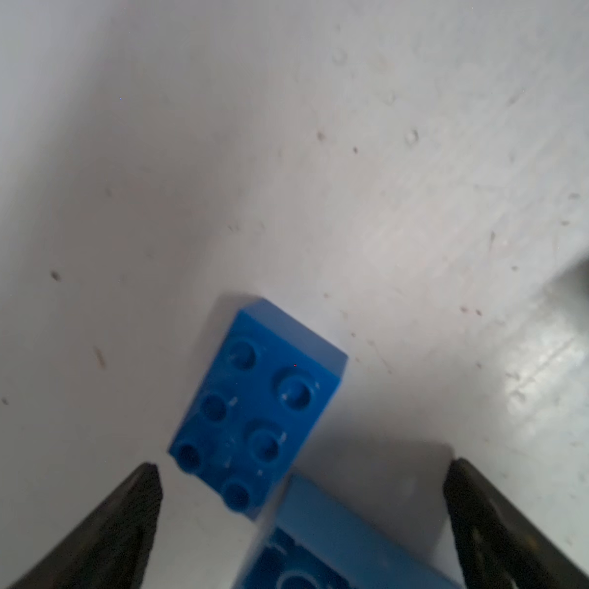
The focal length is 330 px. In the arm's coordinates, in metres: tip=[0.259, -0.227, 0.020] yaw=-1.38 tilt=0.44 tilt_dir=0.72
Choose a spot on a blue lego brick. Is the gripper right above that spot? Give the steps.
Blue lego brick: at (321, 550)
Spot straight below the gripper: (306, 451)
Offset right in the image ~ 0.009 m
Offset up in the image ~ -0.013 m
Image right, in the arm's axes = (cos(yaw), sin(yaw)) = (cos(-1.38), sin(-1.38)) = (0.190, -0.982)
Image up, in the arm's axes = (-sin(yaw), cos(yaw)) = (0.982, 0.190)
Move = offset right * image right + offset up * image up = 0.009 * (0.190, -0.982) + (-0.013) * (0.982, 0.190) = (-0.011, -0.011) m
New position = tip + move = (0.259, -0.227) + (-0.011, -0.011) = (0.248, -0.238) m
Distance to move = sqrt((-0.011)**2 + (-0.011)**2) = 0.016 m
Lined up (within 0.02 m)? 0.016 < 0.02, so yes
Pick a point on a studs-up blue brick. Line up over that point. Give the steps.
Studs-up blue brick: at (269, 385)
Spot straight below the gripper: (306, 451)
Offset right in the image ~ -0.006 m
Offset up in the image ~ 0.028 m
Image right, in the arm's axes = (cos(yaw), sin(yaw)) = (cos(-1.38), sin(-1.38)) = (0.190, -0.982)
Image up, in the arm's axes = (-sin(yaw), cos(yaw)) = (0.982, 0.190)
Move = offset right * image right + offset up * image up = -0.006 * (0.190, -0.982) + 0.028 * (0.982, 0.190) = (0.026, 0.011) m
New position = tip + move = (0.259, -0.227) + (0.026, 0.011) = (0.285, -0.216) m
Distance to move = sqrt(0.026**2 + 0.011**2) = 0.028 m
Lined up to begin with (within 0.02 m)? 0.028 >= 0.02, so no
